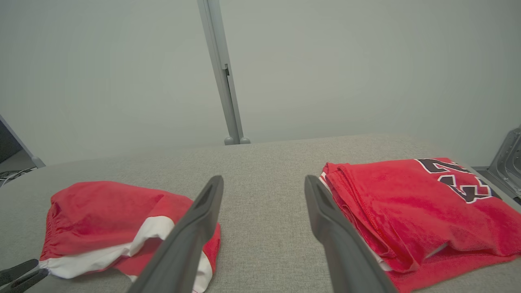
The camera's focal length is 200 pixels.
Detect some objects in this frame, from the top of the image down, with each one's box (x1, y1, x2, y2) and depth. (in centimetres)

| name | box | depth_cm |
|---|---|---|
| red and white cloth | [320, 158, 521, 292] | 19.6 |
| red and white cloth | [40, 181, 220, 293] | 23.6 |

